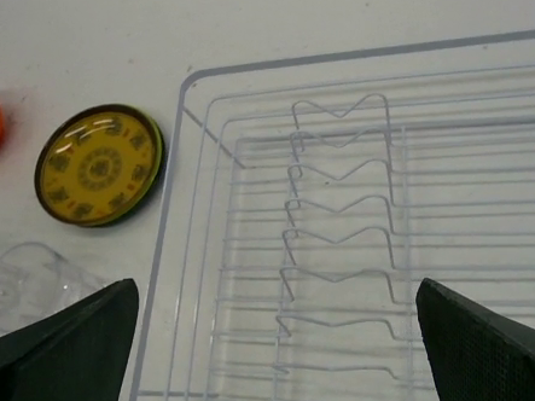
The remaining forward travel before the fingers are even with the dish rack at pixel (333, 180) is 25.0 cm.
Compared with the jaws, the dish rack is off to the right.
